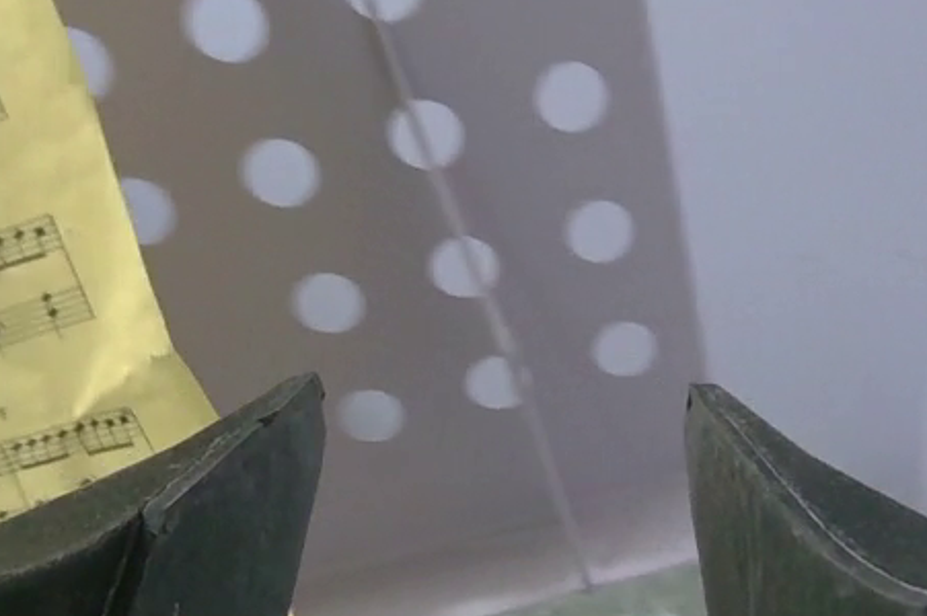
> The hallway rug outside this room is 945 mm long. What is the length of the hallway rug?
945 mm
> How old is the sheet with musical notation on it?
The photo doesn't show how old the sheet is.
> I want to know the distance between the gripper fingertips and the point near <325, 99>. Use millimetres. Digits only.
124
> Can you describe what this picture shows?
Two dark gripper jaws reach in from the bottom toward a grayish area with rows of pale round spots, with a yellow sheet of printed music on the left and a plain pale surface on the right.
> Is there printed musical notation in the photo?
Yes, there is.
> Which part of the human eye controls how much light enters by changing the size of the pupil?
The iris controls the size of the pupil.
